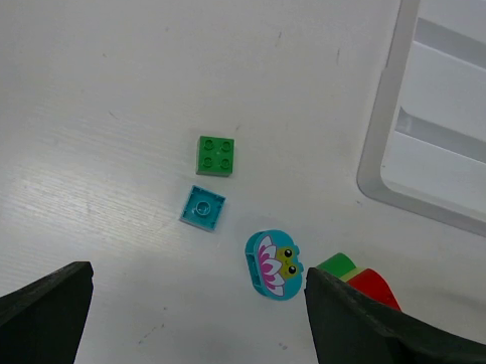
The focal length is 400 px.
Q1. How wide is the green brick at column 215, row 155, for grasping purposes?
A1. 1.2 inches

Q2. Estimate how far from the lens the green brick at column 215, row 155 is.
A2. 14.0 inches

